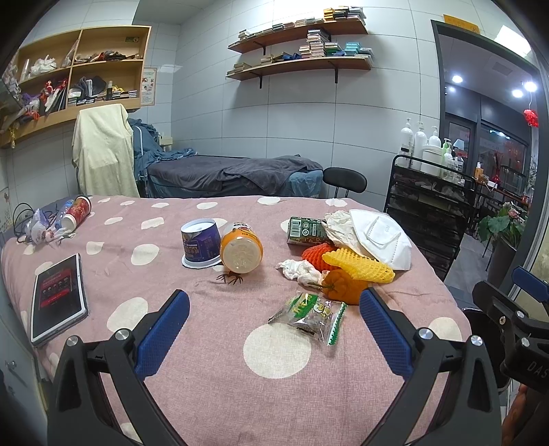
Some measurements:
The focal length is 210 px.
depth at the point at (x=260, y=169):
39.8 inches
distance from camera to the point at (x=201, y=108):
79.9 inches
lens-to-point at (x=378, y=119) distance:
44.3 inches
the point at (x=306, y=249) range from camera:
16.1 inches
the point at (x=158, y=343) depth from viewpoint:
2.8 inches
